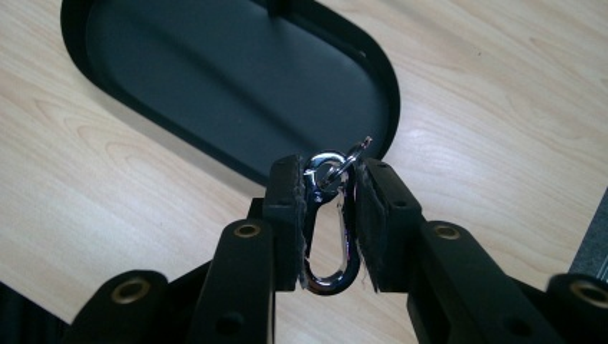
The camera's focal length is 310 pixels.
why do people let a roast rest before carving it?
resting helps the meat hold on to its juices when it's cut.

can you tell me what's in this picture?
a black gripper is holding a shiny silver carabiner over a light wood surface, with a dark oval tray behind it.

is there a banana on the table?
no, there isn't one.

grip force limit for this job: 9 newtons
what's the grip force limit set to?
9 newtons

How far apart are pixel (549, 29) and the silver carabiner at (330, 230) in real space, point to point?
Measured in 3D, the distance from pixel (549, 29) to the silver carabiner at (330, 230) is 283 mm.

